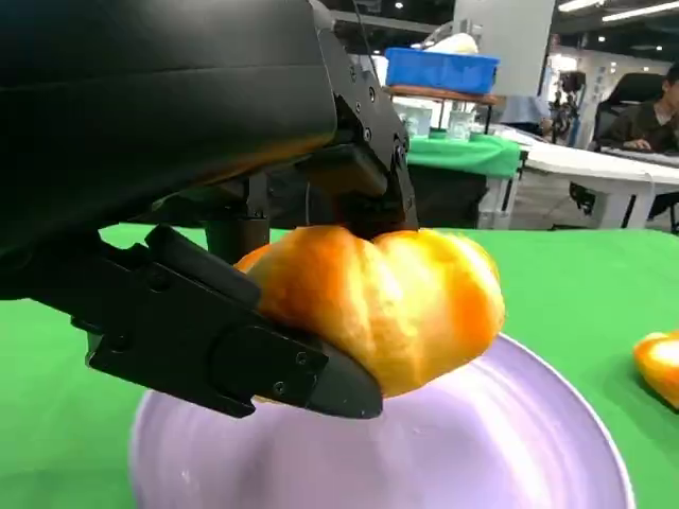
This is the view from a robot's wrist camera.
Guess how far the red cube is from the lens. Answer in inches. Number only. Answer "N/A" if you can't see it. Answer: N/A
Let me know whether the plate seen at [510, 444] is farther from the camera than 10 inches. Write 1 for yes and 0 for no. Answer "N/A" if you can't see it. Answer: 0
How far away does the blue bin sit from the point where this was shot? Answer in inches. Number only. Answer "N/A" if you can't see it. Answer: 35.5
